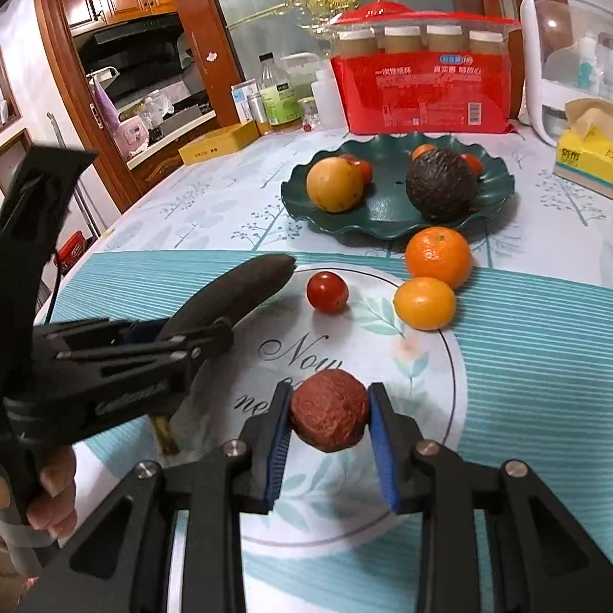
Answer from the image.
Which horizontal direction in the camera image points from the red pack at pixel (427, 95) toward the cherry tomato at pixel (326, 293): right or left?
left
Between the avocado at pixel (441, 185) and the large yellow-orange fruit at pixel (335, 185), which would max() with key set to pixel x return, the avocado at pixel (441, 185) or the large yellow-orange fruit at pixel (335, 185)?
the avocado
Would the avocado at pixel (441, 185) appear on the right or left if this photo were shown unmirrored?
right
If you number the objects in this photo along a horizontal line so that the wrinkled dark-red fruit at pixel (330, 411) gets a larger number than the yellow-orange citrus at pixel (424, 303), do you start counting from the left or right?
right
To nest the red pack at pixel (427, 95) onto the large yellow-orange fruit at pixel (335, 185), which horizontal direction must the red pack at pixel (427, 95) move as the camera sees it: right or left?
left
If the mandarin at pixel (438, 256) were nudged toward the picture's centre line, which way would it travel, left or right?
left
